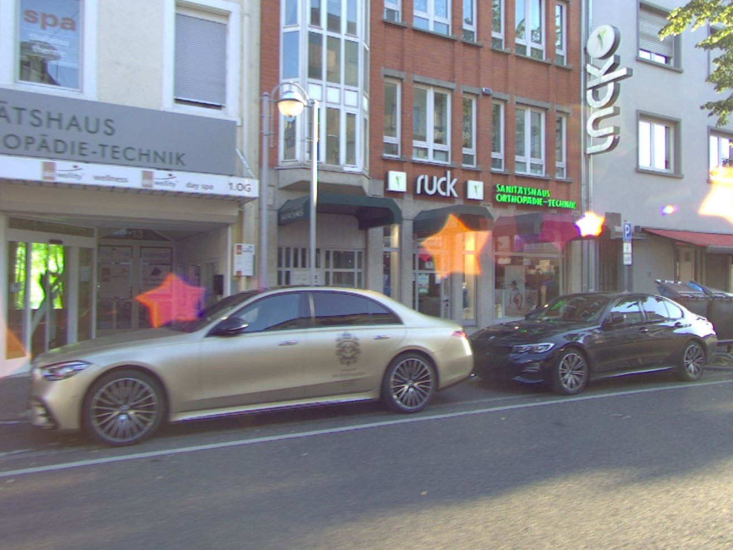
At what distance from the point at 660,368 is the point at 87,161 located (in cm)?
1031

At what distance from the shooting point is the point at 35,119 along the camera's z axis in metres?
7.54

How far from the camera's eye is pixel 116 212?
9.07 metres

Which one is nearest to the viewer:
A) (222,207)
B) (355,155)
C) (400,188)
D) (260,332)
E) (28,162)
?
(260,332)

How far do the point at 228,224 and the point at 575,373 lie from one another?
6346 mm

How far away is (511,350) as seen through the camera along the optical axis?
26.9 ft

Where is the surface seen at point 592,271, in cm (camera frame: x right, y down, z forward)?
(601, -9, 1501)

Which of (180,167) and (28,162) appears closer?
(28,162)

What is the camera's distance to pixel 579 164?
1462 cm

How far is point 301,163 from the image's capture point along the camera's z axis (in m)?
10.5

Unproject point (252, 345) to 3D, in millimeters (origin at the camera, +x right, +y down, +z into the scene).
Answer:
(-1198, 707, 5757)

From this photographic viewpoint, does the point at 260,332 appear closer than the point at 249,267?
Yes

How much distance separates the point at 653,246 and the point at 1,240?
16133mm

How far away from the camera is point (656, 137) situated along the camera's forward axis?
16813 mm

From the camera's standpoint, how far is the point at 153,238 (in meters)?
14.6

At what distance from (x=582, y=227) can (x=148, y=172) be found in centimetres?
1034

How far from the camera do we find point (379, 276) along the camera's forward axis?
1178 centimetres

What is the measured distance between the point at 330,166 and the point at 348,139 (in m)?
1.94

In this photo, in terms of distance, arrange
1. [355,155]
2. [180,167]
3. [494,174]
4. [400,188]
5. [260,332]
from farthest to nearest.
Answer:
[494,174] > [400,188] > [355,155] > [180,167] > [260,332]

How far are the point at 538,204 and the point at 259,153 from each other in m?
7.36

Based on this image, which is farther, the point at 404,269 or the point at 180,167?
the point at 404,269

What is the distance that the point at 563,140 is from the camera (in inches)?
576

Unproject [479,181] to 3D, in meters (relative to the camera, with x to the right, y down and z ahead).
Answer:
(2.61, -2.09, 12.89)
